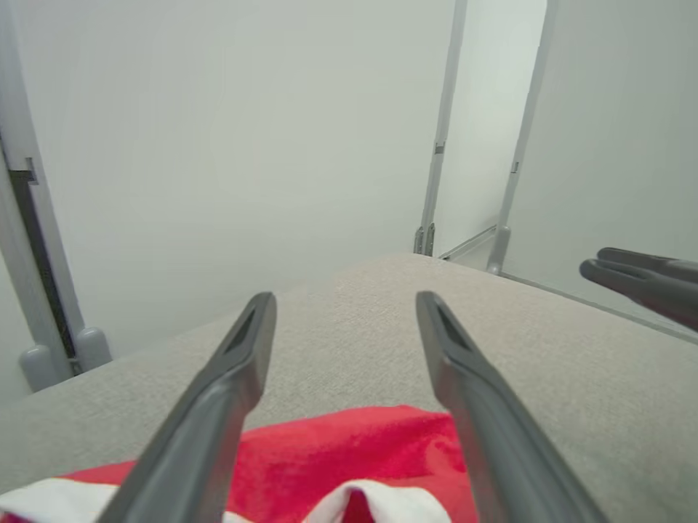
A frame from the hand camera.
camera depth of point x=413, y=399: 0.280 m.
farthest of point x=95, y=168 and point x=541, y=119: Point x=541, y=119.
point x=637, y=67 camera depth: 0.828 m.
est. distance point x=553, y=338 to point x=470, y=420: 0.388 m.
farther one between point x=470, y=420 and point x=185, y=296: Point x=185, y=296.
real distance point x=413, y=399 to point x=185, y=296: 0.534 m.
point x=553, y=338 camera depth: 0.390 m.
